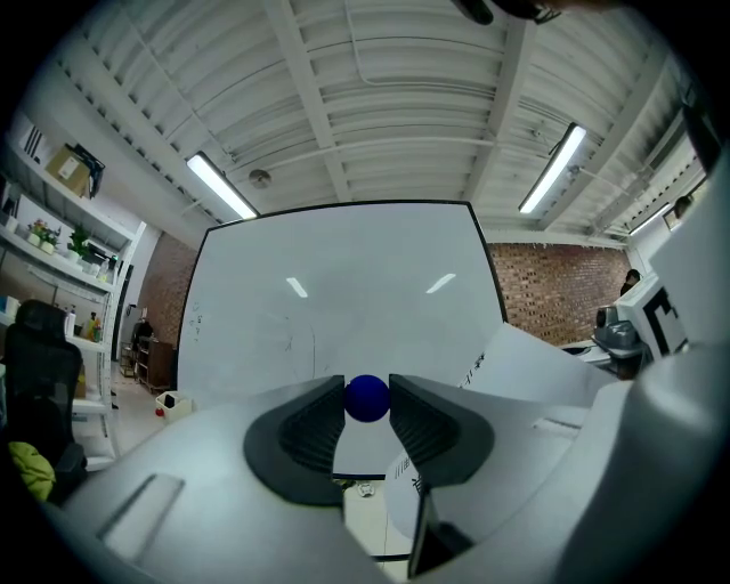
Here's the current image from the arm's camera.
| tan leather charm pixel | no tan leather charm visible |
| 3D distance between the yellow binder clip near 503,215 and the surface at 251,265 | yellow binder clip not found |
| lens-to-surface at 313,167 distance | 1507 mm |
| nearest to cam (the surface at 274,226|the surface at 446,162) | the surface at 274,226 |
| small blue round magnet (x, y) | 367,398 |
